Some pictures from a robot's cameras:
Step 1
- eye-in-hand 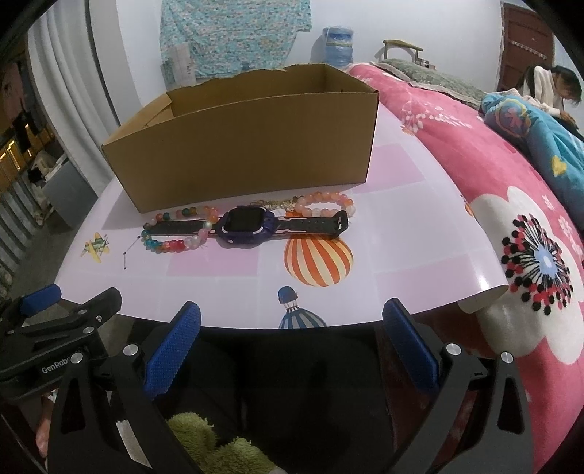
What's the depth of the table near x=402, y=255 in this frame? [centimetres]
18.7 centimetres

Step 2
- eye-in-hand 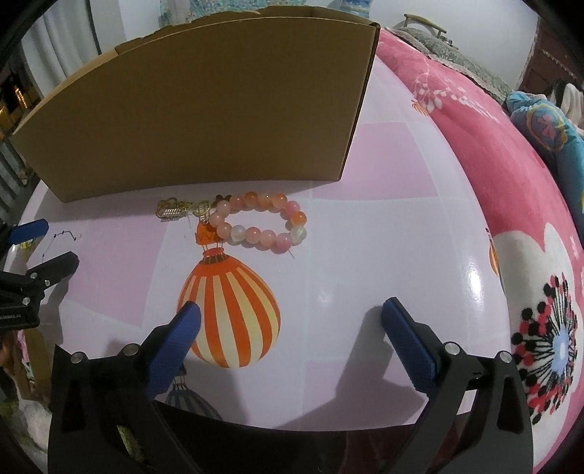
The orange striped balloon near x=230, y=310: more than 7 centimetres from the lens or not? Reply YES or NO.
YES

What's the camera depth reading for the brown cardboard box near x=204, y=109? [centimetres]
10.0 centimetres

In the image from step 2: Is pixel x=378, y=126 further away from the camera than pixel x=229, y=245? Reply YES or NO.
YES

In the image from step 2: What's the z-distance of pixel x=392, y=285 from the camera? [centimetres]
11.9 centimetres

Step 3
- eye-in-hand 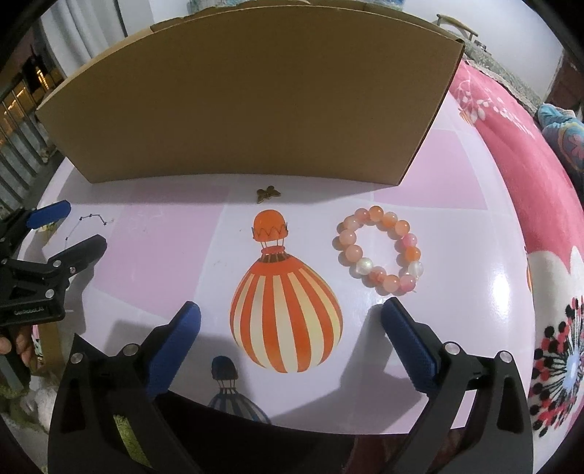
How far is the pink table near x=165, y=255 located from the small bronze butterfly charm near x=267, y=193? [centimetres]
8.0 centimetres

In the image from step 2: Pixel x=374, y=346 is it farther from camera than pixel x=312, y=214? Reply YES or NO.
NO

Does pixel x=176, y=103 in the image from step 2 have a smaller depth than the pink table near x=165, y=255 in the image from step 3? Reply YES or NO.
YES

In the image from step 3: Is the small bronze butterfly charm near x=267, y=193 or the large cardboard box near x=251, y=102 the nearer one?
the large cardboard box

